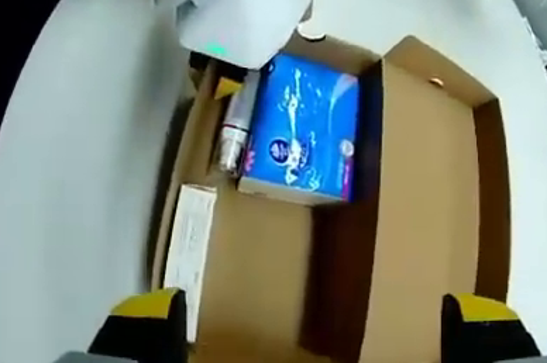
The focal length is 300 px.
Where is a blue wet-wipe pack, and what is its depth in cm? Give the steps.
Position in the image: (300, 149)
Edges: (253, 121), (354, 141)
Apparent span = √((354 - 253)² + (141 - 121)²) = 103 px
Actual span ≈ 9.4 cm
Depth = focal length × actual span / apparent span = 300 × 9.4 / 103 = 27.4 cm
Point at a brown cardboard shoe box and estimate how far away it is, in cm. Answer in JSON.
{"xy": [326, 294], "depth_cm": 26.7}
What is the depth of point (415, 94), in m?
0.284
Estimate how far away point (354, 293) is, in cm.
22.3
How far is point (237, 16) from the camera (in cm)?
13.5
